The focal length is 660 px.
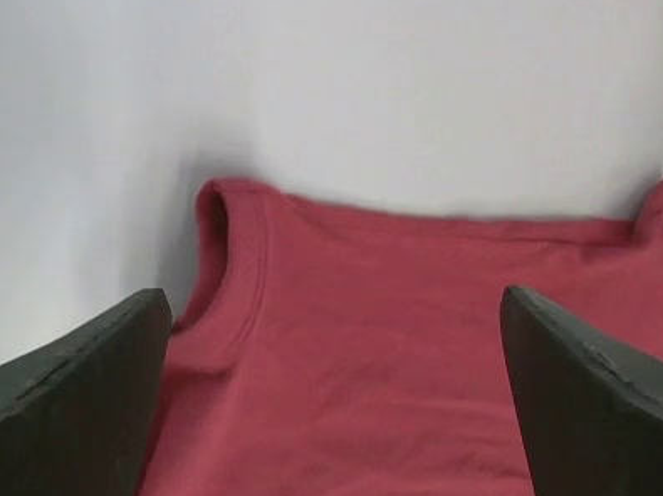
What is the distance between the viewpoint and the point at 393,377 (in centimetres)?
32.0

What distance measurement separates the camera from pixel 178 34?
25.3 cm

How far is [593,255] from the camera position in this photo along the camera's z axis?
372 mm

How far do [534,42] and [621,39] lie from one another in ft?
0.24

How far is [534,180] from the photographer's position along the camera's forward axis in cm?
35.4

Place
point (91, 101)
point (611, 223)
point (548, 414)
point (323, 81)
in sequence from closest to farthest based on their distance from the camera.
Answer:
point (548, 414) → point (91, 101) → point (323, 81) → point (611, 223)

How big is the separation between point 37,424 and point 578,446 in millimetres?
80

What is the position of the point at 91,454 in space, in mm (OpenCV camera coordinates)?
(-38, 33, 105)

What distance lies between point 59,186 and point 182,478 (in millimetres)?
127

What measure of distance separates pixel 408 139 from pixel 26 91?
0.17 metres

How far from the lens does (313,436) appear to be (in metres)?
0.30

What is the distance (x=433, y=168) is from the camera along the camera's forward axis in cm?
32.0

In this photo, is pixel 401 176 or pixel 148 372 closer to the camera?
pixel 148 372

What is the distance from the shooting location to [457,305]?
33.3 cm

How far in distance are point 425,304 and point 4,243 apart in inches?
7.41

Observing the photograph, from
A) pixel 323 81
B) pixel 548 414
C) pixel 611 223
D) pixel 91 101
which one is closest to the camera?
pixel 548 414

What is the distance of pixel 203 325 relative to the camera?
268 millimetres

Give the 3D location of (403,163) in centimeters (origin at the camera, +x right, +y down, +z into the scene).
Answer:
(3.4, -4.1, 31.1)

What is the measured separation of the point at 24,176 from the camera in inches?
9.22

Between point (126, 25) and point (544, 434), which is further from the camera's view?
point (126, 25)

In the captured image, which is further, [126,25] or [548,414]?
[126,25]

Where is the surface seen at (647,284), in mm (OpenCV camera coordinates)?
(193, 22, 399)

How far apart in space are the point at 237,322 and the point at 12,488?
0.20 meters
